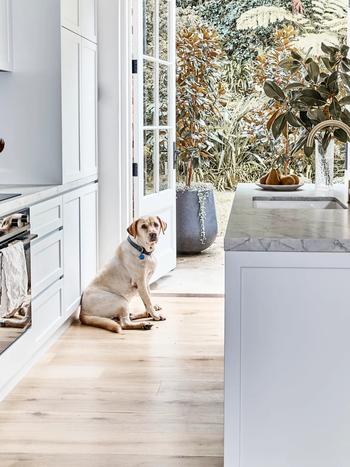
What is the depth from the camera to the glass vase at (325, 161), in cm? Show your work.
Opposite edges: (317, 138), (317, 190)
True span across the line of sight ~ 24.9 cm
Span in the image = 190 - 138 = 52 px
Focal length ~ 580 px
Depth = focal length * true span / span in the image = 580 * 24.9 / 52 = 277.7 cm
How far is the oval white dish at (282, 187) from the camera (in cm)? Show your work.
Opposite edges: (254, 183), (302, 184)
True span across the line of sight ~ 24.1 cm
Span in the image = sqrt((302 - 254)**2 + (184 - 183)**2) = 48 px
Depth = focal length * true span / span in the image = 580 * 24.1 / 48 = 291.2 cm
